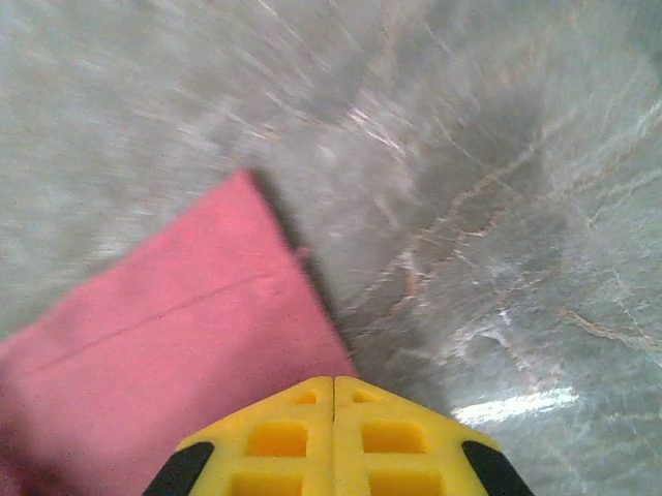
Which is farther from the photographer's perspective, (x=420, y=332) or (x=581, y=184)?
(x=420, y=332)

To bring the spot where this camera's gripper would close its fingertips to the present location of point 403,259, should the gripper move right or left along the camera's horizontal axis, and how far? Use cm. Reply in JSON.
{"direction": "right", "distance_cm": 2.0}

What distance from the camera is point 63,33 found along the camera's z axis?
14.3 centimetres

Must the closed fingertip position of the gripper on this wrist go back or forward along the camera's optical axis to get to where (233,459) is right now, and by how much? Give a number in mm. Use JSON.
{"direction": "back", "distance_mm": 34}

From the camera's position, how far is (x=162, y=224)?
0.150 m

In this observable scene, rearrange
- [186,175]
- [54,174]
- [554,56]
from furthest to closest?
[54,174] → [186,175] → [554,56]

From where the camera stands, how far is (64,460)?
20.4cm

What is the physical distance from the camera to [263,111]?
0.126 meters

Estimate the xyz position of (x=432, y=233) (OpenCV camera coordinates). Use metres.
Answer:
(0.028, -0.003, 0.118)

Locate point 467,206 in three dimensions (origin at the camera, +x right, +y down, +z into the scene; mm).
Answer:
(37, -11, 113)

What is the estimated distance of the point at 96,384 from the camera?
180mm

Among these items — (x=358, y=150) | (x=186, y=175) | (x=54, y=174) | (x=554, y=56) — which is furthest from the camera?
(x=54, y=174)

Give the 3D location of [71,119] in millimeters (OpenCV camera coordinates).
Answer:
(-99, -47, 151)

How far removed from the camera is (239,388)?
15.6 centimetres

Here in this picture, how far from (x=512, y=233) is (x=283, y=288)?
74 mm

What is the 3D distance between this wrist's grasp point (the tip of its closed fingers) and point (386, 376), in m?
0.046

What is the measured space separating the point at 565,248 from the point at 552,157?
0.97 inches

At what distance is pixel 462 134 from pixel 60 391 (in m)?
0.213

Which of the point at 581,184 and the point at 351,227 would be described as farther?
the point at 351,227

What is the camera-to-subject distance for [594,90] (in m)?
0.097

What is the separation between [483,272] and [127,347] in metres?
0.146

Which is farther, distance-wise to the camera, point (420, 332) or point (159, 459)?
point (159, 459)

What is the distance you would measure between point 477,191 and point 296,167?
0.179ft

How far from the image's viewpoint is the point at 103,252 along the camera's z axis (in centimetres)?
16.3

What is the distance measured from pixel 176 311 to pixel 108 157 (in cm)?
6.3

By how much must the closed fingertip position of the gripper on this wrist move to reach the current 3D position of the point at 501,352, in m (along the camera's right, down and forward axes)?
(0.049, -0.003, 0.027)

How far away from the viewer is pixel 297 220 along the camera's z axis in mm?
131
